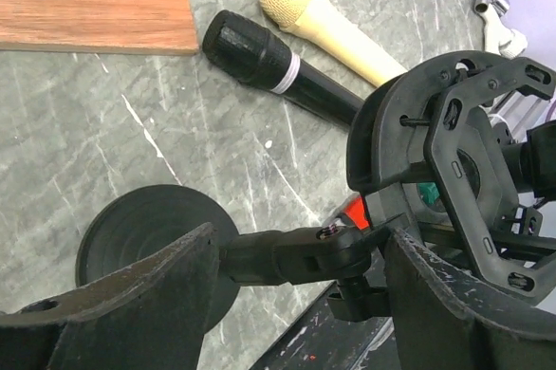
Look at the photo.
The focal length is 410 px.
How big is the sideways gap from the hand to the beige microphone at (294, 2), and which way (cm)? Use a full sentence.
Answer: The sideways correction needed to align the end effector with the beige microphone at (294, 2) is 1.6 cm left.
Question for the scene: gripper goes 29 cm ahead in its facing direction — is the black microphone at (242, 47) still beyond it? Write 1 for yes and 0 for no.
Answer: 0
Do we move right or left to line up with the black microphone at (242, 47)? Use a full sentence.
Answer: To grasp the black microphone at (242, 47), the jaws have to slide left.
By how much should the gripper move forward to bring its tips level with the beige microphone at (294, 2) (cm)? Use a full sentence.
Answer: Moving straight along its axis, the tool tip reaches the level of the beige microphone at (294, 2) after 25.0 cm.
